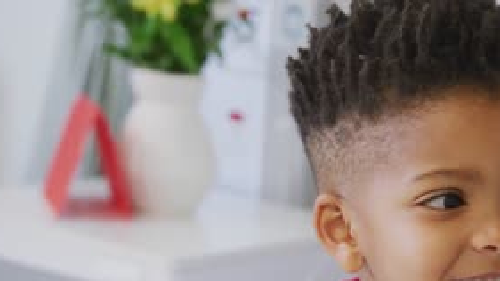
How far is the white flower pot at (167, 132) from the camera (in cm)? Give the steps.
Edges: (166, 72), (166, 216)
Real size ≈ 15.0 cm
Size in pixels = 216 - 72 = 144 px
Focal length ≈ 1900 px
Depth = focal length * real size / size in pixels = 1900 * 15.0 / 144 = 197.9 cm
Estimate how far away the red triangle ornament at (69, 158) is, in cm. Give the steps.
Edges: (86, 94), (86, 216)
Real size ≈ 12.5 cm
Size in pixels = 216 - 94 = 122 px
Depth = focal length * real size / size in pixels = 1900 * 12.5 / 122 = 194.7 cm
